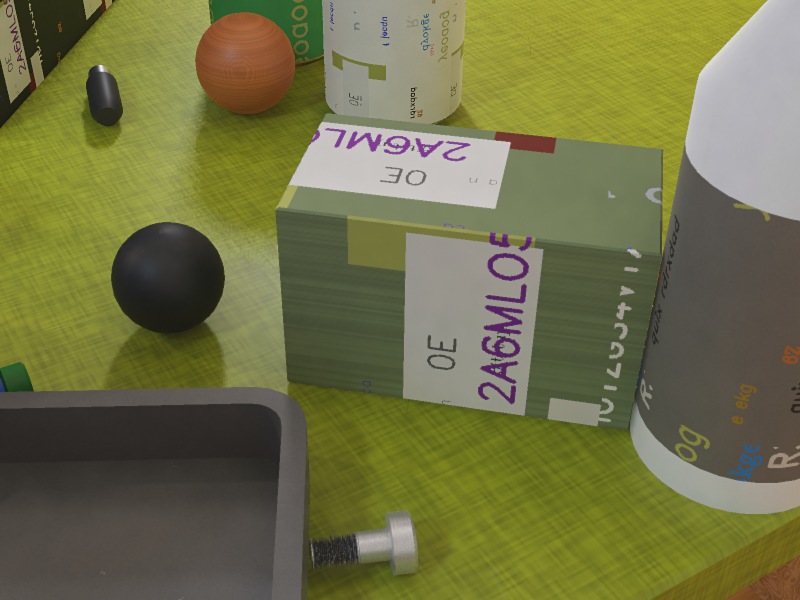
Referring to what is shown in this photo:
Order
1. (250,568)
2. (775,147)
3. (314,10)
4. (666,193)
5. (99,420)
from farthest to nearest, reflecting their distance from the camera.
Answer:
(314,10)
(666,193)
(99,420)
(250,568)
(775,147)

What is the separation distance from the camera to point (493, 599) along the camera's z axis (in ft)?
1.077

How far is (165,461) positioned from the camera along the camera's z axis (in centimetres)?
36.7

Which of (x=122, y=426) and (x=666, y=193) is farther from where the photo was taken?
(x=666, y=193)

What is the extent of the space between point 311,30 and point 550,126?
14.4cm

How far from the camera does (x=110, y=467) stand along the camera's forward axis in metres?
0.365

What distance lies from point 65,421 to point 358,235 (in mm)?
114

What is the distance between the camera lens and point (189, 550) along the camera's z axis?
33.8 centimetres

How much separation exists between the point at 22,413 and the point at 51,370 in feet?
0.186

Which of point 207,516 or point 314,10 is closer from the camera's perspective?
point 207,516

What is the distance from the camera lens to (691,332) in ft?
1.076

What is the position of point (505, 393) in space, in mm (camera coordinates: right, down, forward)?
(37, 33, 385)

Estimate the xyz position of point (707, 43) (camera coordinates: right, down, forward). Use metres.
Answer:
(0.181, -0.151, 0.639)

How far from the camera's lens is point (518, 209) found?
14.02 inches

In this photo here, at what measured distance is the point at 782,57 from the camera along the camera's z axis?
279 millimetres

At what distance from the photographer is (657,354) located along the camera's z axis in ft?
1.146

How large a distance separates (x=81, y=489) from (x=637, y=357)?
189 mm
